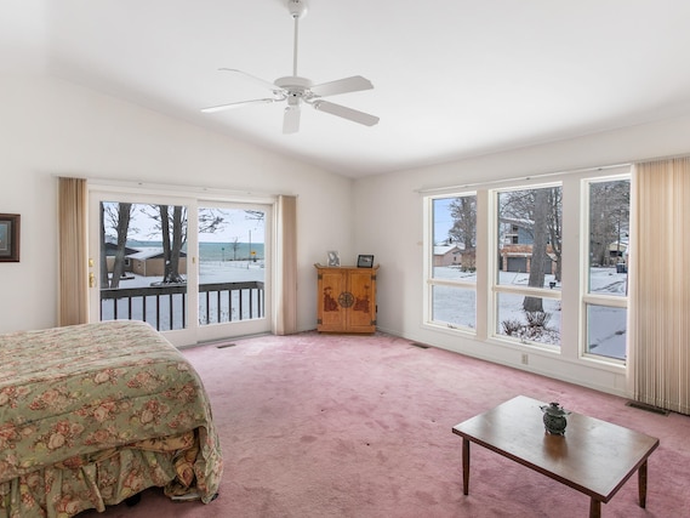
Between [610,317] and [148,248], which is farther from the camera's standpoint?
[148,248]

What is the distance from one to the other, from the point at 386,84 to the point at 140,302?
3591mm

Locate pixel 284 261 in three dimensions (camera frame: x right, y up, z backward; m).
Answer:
(-0.82, -0.03, -5.41)

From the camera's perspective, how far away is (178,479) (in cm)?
208

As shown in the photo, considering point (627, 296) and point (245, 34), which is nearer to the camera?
point (245, 34)

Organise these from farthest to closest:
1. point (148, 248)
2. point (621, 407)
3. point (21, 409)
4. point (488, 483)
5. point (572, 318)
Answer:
point (148, 248)
point (572, 318)
point (621, 407)
point (488, 483)
point (21, 409)

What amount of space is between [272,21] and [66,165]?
9.12ft

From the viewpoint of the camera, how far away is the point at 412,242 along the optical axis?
209 inches

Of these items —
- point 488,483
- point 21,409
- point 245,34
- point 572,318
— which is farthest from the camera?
point 572,318

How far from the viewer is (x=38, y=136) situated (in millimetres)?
3829

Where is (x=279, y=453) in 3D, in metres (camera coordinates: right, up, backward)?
(-0.41, -1.21, -2.50)

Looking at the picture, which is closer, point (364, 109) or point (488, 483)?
point (488, 483)

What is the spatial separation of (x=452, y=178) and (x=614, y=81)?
211cm

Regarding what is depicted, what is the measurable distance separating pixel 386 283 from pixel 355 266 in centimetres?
56

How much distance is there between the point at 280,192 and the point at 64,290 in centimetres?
272

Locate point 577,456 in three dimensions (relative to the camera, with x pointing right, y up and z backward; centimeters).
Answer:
(104, -88, -181)

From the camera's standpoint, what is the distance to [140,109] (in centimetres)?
436

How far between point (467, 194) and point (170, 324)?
3.84 m

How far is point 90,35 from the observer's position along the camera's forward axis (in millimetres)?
3001

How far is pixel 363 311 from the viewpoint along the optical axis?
217 inches

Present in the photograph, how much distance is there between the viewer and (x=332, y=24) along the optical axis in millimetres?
2507

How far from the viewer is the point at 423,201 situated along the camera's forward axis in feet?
16.9

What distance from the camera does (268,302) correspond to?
560cm
